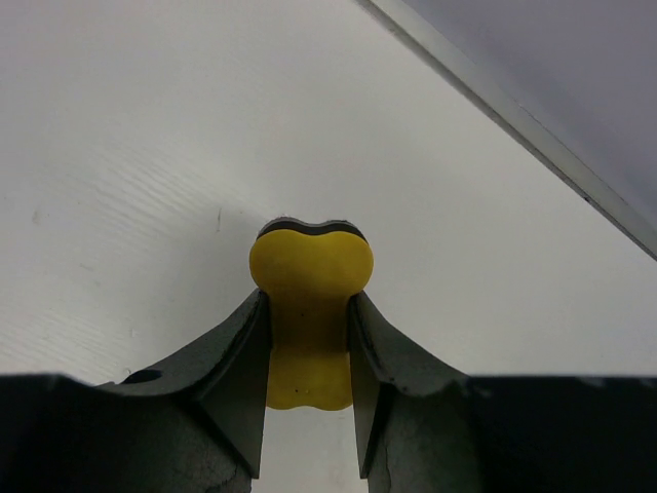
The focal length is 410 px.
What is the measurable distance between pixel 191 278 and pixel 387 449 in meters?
0.24

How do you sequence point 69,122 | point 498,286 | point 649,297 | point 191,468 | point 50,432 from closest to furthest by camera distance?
1. point 50,432
2. point 191,468
3. point 69,122
4. point 498,286
5. point 649,297

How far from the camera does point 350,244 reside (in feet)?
0.43

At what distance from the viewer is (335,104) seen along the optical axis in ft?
1.01

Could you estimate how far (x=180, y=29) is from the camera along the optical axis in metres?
0.27

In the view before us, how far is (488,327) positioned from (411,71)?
22.7cm

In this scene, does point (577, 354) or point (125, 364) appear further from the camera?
point (577, 354)

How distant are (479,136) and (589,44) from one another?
0.319 ft

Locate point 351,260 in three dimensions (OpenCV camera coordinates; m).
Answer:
(0.008, 0.003, 0.132)

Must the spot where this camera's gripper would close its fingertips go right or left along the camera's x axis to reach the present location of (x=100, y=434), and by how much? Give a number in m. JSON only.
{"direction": "left", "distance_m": 0.018}

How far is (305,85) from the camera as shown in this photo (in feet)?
0.99

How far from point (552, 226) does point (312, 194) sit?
0.23 meters

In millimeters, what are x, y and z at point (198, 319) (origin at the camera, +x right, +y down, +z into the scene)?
(-88, 48, 279)

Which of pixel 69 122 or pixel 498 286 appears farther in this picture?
pixel 498 286

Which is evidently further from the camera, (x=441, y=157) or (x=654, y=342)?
(x=654, y=342)

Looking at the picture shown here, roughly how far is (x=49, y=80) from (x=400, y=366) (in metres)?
0.29

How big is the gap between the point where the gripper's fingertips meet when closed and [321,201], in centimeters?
16.6

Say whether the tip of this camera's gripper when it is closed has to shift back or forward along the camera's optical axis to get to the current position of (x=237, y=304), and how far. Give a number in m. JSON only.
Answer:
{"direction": "forward", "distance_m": 0.138}

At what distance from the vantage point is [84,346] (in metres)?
0.26

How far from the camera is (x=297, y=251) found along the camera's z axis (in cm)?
12.9

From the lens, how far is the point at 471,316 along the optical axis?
34.8cm

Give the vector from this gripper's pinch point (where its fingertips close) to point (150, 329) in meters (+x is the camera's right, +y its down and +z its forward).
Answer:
(-0.113, 0.035, 0.121)

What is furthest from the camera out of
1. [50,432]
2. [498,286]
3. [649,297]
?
[649,297]

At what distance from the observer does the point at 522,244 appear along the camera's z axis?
0.36 m

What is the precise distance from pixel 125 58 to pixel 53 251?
0.13 meters

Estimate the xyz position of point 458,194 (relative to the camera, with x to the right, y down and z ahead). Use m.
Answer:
(0.112, -0.048, 0.342)

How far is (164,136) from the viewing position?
10.73 inches
